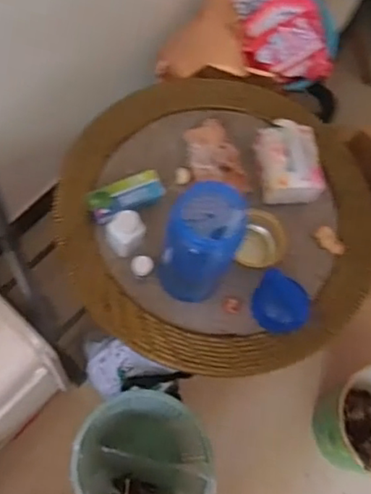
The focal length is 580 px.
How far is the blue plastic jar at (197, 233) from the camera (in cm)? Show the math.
Opposite edges: (215, 180), (191, 302)
Actual size ≈ 18.0 cm
Apparent size = √((215 - 191)² + (302 - 180)²) = 124 px
Distance from the camera = focal length × actual size / apparent size = 580 × 18.0 / 124 = 84.2 cm
